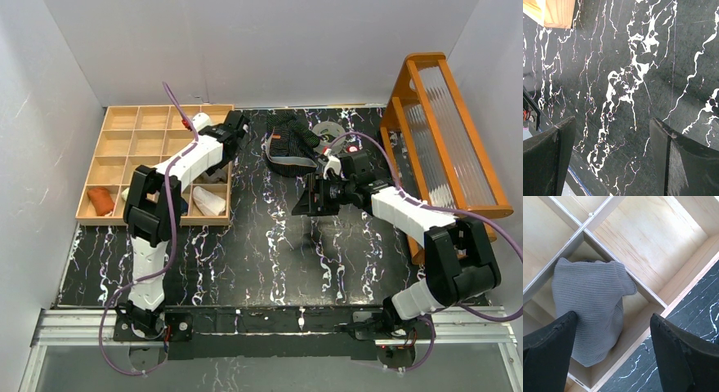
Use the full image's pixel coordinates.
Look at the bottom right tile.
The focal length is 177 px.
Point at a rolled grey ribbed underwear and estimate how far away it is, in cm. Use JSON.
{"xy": [590, 298], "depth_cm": 14.4}
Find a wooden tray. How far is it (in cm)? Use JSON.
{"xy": [674, 294], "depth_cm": 17.9}
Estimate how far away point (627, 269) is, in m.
0.16
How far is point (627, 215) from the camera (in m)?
0.20
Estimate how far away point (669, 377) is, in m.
0.10
